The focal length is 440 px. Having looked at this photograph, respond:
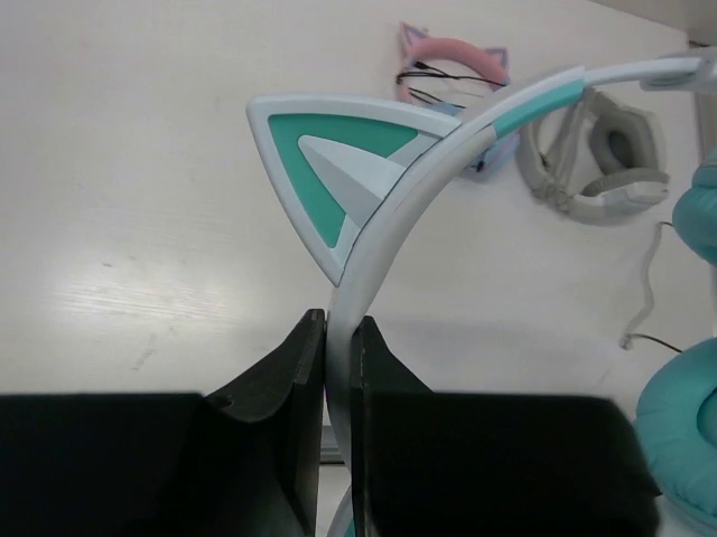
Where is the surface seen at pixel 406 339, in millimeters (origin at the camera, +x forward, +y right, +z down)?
(545, 59, 83)

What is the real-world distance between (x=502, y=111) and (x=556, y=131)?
2.050ft

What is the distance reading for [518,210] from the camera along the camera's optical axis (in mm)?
623

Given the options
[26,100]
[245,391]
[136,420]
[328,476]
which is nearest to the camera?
[136,420]

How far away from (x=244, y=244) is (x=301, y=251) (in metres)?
0.067

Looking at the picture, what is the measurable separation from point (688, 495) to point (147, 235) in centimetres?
49.4

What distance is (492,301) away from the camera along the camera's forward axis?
587 millimetres

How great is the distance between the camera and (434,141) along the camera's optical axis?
11.4 cm

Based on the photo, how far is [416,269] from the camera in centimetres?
56.4

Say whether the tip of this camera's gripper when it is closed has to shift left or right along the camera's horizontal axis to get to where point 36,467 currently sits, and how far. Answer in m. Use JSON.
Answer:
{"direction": "left", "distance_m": 0.017}

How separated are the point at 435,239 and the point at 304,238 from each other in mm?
470

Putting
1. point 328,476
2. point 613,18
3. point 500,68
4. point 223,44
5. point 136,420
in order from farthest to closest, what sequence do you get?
point 613,18
point 500,68
point 223,44
point 328,476
point 136,420

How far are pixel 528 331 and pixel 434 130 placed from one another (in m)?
0.539

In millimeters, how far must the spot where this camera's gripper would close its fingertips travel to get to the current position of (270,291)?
373

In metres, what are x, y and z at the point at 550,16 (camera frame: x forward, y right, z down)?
(0.702, 0.310, -0.414)

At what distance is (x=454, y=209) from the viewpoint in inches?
23.38

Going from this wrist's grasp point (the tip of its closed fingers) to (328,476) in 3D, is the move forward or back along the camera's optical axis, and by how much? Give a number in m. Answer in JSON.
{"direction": "back", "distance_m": 0.044}

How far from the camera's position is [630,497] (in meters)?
0.030

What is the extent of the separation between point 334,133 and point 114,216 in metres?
0.445

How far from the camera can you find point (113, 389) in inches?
17.68

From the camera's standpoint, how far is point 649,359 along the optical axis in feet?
2.119

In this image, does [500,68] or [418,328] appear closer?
[418,328]

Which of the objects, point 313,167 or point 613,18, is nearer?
point 313,167

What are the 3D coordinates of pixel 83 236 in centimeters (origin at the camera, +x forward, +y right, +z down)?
(46.4, -29.3, -3.8)

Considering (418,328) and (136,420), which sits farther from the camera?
(418,328)

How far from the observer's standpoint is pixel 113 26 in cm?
50.8

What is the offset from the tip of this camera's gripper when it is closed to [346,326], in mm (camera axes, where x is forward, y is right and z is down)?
(-25, 3, -2)
